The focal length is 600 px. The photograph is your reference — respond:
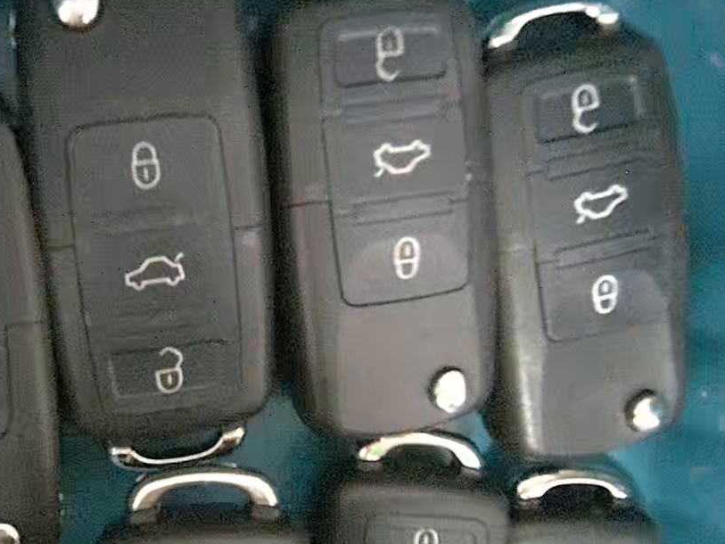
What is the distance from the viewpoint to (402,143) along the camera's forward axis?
0.093 meters

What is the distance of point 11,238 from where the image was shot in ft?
0.232

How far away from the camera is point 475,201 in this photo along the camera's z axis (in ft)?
0.322

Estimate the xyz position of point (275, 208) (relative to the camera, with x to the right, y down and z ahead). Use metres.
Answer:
(-0.013, -0.009, 0.089)

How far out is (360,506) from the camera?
0.309 ft

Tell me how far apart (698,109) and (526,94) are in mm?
32

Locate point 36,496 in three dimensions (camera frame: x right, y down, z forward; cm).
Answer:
(-4.5, 2.9, 7.4)

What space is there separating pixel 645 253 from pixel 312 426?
58 millimetres

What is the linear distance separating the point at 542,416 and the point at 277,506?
0.045 meters

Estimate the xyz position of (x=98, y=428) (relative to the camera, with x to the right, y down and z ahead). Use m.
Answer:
(-0.037, 0.021, 0.078)

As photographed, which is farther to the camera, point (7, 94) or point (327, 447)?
point (327, 447)

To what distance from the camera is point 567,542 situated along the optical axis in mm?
109

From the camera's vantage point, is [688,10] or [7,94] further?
[688,10]

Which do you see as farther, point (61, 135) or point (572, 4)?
point (572, 4)

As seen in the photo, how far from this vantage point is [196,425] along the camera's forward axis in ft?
0.272

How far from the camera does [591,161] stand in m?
0.106

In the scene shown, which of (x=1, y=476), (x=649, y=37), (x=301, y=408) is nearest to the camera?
(x=1, y=476)

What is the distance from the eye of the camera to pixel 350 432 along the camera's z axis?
93mm

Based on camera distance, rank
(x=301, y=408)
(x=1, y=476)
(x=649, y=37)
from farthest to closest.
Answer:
(x=649, y=37)
(x=301, y=408)
(x=1, y=476)

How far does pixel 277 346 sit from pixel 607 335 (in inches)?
2.07

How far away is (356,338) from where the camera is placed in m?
0.093

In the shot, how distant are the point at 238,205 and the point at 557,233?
0.165 ft
